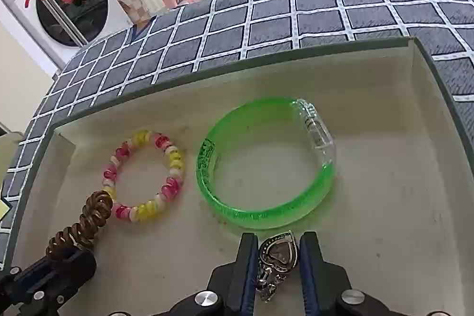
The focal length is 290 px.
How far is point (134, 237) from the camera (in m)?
0.155
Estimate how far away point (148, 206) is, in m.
0.156
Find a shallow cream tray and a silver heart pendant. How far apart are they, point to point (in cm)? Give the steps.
Shallow cream tray: pixel (450, 140), depth ~ 11.6 cm
Silver heart pendant: pixel (277, 259), depth ~ 12.5 cm
Difference in the image plane ~ 9.5 cm
Depth difference = 12.5 - 11.6 = 0.9 cm
Straight-line distance = sqrt(difference in the image plane**2 + depth difference**2) = sqrt(9.5**2 + 0.9**2) = 9.5 cm
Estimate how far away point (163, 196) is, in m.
0.158
